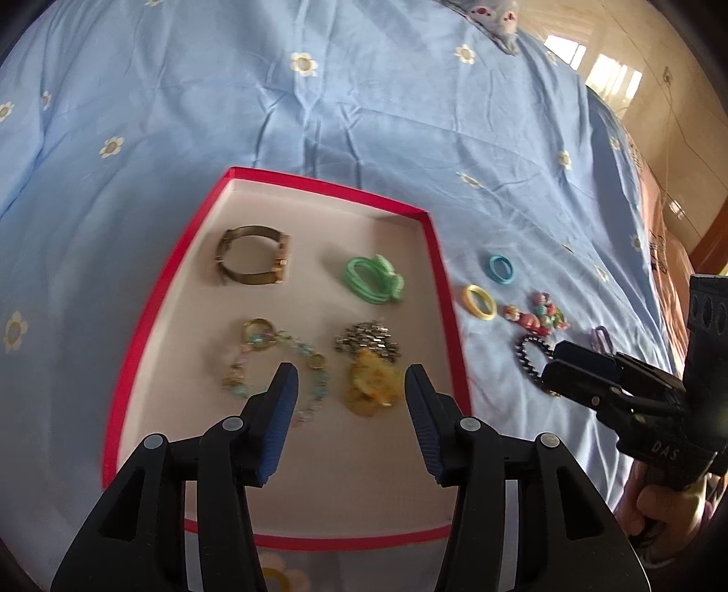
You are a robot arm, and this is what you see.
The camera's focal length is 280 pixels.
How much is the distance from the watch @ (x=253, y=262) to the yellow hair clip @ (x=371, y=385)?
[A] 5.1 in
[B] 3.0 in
[A]
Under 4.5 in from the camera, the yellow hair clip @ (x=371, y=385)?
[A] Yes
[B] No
[B]
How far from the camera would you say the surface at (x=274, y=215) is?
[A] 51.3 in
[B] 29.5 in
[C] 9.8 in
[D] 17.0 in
[C]
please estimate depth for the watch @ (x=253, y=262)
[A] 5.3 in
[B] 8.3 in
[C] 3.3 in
[B]
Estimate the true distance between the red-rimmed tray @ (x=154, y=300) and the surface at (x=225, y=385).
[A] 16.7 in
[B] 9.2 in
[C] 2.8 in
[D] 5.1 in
[C]
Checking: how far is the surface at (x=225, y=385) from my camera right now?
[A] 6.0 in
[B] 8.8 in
[A]
